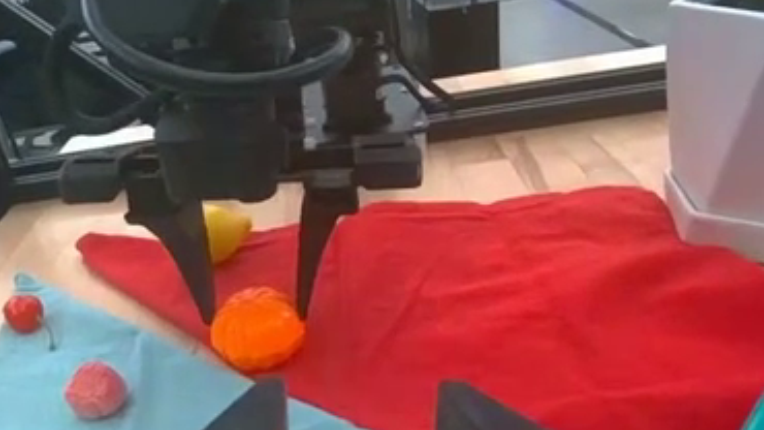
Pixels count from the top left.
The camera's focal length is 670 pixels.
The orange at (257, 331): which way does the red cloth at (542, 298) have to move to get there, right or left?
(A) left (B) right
(A)
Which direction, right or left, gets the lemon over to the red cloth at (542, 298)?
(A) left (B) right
(B)
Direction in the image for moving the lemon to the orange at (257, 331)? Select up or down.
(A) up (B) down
(B)
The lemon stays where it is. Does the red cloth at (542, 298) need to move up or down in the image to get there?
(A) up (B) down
(A)
